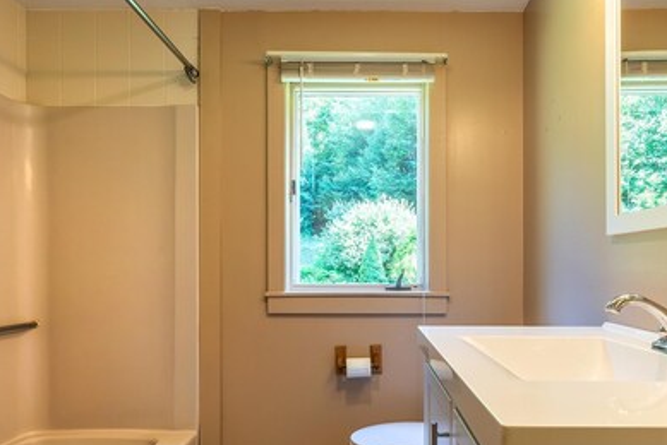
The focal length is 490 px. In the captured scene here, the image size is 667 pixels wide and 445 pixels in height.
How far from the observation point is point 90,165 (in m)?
2.21

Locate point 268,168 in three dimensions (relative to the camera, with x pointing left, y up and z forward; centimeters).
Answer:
(28, 22, 215)

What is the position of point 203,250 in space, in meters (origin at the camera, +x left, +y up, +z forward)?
(0.56, -0.13, 2.12)

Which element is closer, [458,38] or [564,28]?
[564,28]

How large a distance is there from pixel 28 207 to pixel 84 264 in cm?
33

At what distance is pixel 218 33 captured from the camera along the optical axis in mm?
2202

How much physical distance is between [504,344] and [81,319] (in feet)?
5.98

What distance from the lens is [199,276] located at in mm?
2107

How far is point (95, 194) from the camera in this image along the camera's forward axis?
2199 mm

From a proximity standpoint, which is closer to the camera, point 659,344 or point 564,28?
point 659,344

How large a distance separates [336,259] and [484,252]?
25.2 inches

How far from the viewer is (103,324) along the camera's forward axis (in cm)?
215

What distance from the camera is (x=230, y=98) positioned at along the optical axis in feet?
7.16

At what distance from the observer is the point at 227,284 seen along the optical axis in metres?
2.11

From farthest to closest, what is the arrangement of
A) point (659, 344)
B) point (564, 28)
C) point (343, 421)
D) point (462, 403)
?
point (343, 421)
point (564, 28)
point (659, 344)
point (462, 403)

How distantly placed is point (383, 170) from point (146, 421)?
1.51 meters

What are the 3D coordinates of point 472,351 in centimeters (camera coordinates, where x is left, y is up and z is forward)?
(-27, -25, 92)

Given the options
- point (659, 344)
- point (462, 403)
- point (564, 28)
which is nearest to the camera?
point (462, 403)

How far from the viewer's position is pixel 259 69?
2.19 meters

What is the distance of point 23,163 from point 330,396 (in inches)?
64.8

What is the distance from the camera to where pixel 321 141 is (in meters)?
2.22

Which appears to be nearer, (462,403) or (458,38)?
(462,403)

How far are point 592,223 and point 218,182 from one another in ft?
4.74
